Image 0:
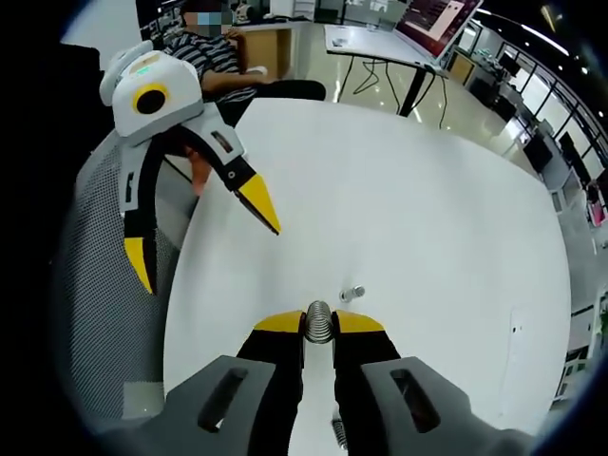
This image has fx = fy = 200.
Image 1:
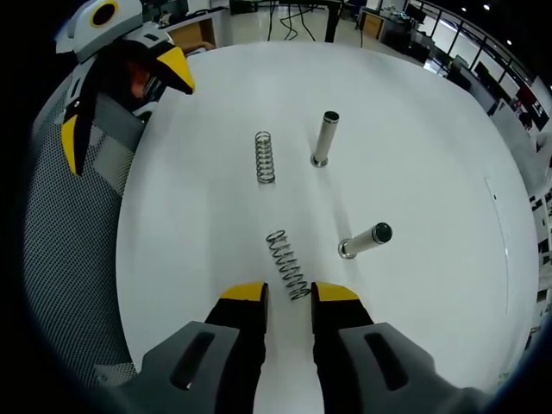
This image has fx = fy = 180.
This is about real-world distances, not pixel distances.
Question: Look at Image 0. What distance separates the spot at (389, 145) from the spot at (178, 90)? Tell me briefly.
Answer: About 13.8 in, straight-line.

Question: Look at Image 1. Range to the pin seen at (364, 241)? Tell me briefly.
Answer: 3.9 in from the camera.

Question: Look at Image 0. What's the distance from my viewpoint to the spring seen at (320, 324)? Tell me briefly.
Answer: Estimated at 3.9 in.

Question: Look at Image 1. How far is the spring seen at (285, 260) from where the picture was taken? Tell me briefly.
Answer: Close to 5.2 in.

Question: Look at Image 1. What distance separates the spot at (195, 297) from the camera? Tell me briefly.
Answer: About 4.7 in from the camera.

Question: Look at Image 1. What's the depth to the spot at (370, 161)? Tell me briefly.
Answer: The depth is 6.8 in.

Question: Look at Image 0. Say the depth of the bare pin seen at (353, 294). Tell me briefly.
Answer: Depth: 6.8 in.

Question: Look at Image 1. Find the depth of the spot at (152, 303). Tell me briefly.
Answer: Roughly 4.4 in from the viewpoint.

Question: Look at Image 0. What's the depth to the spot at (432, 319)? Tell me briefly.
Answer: Its depth is about 8.3 in.

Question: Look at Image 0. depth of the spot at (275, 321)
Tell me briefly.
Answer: I'd say 3.6 in.

